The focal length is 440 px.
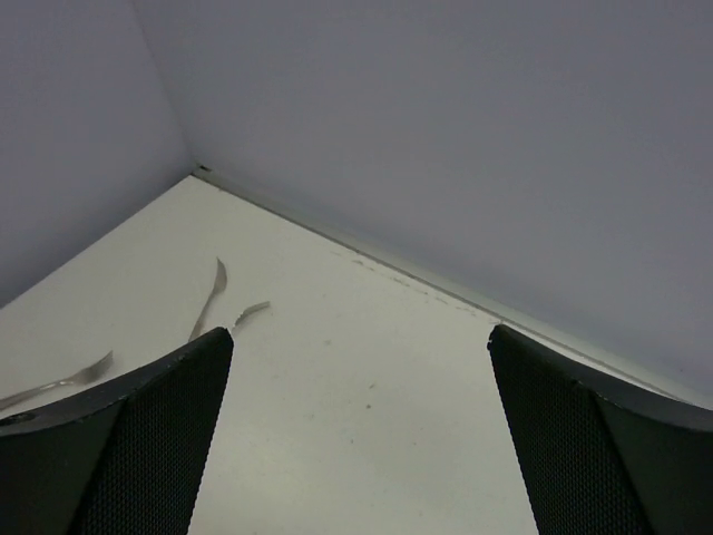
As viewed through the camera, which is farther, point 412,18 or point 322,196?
point 322,196

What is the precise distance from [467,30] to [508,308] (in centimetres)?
36.4

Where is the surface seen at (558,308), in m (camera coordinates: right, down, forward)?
(0.263, 0.046, 0.594)

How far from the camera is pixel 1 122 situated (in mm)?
615

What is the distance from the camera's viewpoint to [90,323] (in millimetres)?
638

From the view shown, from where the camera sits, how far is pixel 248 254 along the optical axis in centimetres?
71.0

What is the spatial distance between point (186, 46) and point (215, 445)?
0.59 metres

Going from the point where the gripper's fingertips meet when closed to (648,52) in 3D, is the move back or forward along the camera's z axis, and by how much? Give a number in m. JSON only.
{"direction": "forward", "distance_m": 0.198}

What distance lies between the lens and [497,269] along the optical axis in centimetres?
61.2

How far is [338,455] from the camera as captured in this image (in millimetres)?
501

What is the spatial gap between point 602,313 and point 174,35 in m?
0.75

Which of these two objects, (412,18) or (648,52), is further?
(412,18)

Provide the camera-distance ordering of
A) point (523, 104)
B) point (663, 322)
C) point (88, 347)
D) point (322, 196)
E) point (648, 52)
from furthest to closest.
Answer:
point (322, 196)
point (88, 347)
point (663, 322)
point (523, 104)
point (648, 52)

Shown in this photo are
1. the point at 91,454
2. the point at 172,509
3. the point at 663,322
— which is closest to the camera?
the point at 91,454

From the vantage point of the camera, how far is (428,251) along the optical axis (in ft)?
2.21

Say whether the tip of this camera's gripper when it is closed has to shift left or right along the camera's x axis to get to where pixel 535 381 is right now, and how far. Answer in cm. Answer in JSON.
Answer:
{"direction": "right", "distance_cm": 4.5}

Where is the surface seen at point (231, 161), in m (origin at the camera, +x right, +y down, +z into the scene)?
(-0.256, -0.216, 0.834)

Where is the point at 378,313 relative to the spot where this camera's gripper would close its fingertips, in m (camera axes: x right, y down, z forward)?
(0.019, 0.038, 0.474)

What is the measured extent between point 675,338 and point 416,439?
1.086 ft

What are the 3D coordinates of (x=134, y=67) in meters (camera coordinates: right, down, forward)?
(-0.392, -0.350, 0.733)

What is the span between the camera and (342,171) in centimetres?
66.5

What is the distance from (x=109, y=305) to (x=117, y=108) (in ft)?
1.12

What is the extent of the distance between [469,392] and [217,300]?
15.07 inches

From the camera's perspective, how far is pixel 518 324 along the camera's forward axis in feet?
1.97

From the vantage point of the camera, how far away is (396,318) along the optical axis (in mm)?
616

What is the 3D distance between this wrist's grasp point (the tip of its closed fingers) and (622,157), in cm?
38.3

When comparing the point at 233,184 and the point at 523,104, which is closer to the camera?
the point at 523,104
